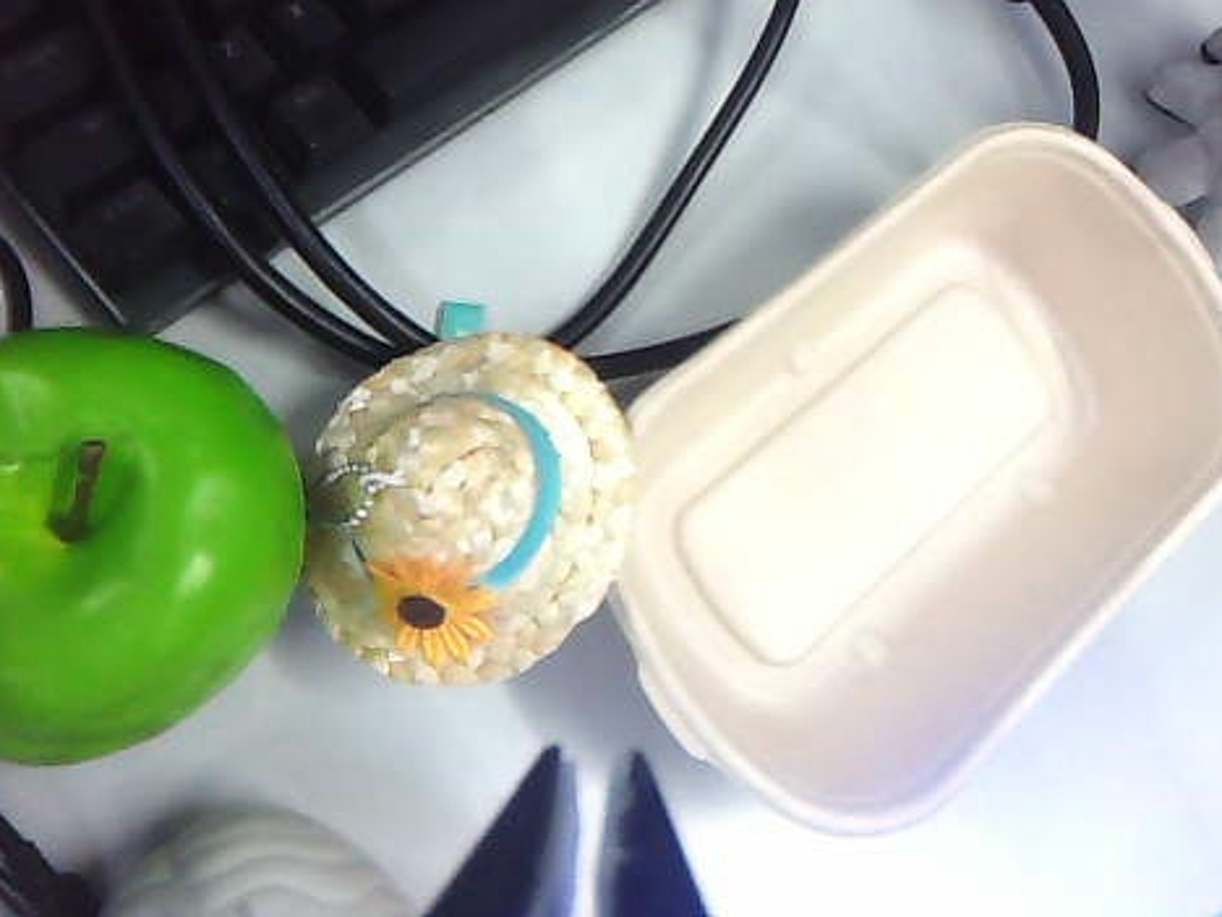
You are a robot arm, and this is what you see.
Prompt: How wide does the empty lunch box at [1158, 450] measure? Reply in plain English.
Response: Around 119 millimetres, I'd say.

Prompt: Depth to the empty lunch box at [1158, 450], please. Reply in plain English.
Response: It's 362 millimetres away.

